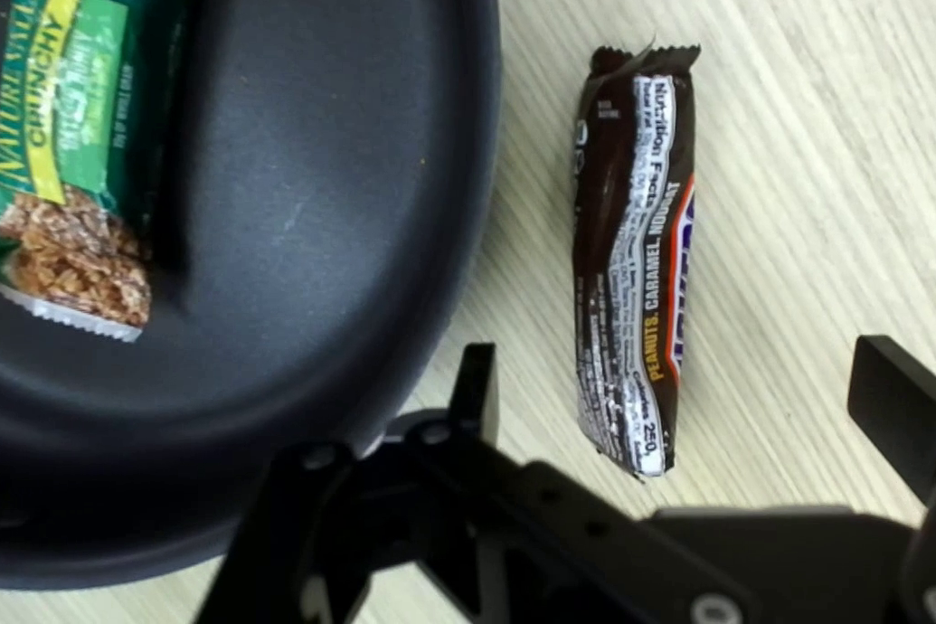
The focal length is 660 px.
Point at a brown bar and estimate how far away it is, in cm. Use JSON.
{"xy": [633, 261], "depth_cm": 18.6}
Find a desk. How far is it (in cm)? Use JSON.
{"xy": [825, 198], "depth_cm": 19.9}
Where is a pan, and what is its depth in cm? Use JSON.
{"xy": [328, 173], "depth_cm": 20.6}
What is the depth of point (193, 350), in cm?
22.4
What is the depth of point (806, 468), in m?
0.221
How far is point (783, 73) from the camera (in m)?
0.191
